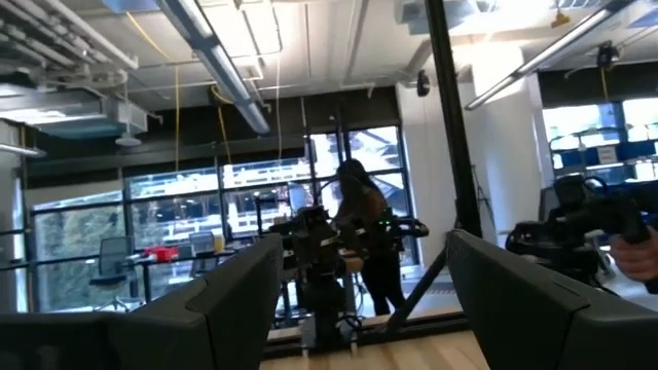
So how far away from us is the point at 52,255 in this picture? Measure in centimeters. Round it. 435cm
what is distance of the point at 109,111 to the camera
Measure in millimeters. 3885mm
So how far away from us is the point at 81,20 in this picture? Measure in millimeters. 2777mm
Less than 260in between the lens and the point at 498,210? Yes
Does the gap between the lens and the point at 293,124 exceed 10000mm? No
